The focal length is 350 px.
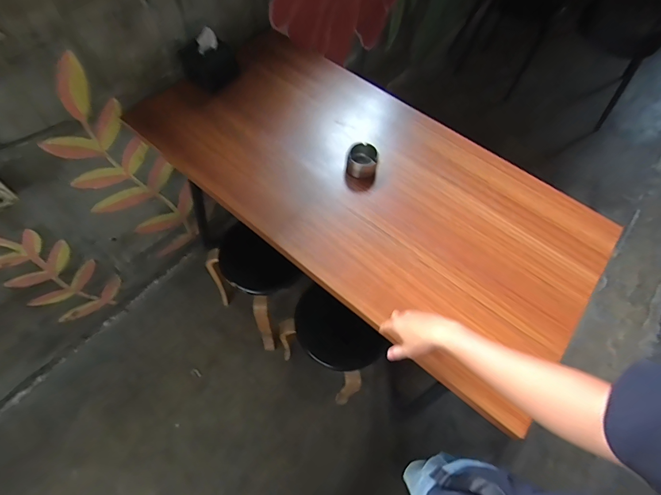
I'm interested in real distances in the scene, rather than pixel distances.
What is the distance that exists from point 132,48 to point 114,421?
1225 millimetres

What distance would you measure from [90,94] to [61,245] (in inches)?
18.71

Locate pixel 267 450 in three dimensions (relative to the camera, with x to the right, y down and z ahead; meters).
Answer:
(-0.227, 0.736, 1.260)

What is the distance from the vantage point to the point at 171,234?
1.439 m

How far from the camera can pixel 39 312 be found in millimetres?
1156

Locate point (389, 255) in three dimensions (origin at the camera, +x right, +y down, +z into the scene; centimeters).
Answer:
(13.6, 1.9, 80.1)

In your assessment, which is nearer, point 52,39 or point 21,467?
point 52,39

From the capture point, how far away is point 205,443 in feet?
4.096

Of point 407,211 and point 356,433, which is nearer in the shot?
point 407,211

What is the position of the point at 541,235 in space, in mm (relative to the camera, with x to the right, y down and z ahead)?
(516, -30, 848)

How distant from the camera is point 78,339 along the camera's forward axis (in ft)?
4.436

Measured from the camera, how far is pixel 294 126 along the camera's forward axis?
3.241ft

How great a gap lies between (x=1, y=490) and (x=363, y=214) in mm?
1494

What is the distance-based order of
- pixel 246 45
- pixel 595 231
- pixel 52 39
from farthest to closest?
pixel 246 45
pixel 595 231
pixel 52 39

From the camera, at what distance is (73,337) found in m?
1.343

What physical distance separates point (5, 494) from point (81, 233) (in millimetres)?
903

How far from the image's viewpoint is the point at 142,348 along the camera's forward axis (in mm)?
1398

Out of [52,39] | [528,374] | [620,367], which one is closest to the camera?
[528,374]

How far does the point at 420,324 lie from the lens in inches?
22.61

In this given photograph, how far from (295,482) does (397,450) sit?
1.227 feet

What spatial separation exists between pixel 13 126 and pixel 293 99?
683 mm

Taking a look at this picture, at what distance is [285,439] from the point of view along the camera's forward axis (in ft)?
4.204

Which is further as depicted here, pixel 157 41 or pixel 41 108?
pixel 157 41
